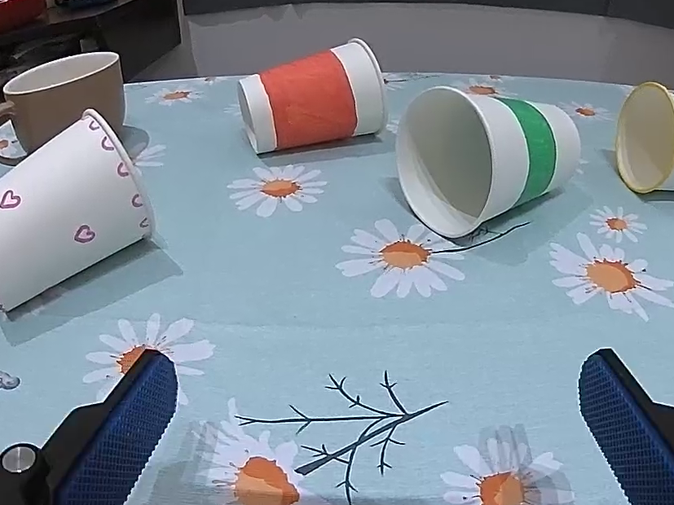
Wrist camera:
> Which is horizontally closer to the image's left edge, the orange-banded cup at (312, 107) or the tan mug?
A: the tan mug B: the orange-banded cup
A
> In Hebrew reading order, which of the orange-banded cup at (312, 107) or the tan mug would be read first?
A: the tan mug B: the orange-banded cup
B
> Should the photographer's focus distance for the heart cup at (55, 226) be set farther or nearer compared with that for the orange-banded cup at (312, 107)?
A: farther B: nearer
B
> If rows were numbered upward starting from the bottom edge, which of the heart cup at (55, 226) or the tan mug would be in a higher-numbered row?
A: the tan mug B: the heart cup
A
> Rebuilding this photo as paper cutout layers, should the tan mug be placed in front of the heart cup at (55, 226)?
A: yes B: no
B
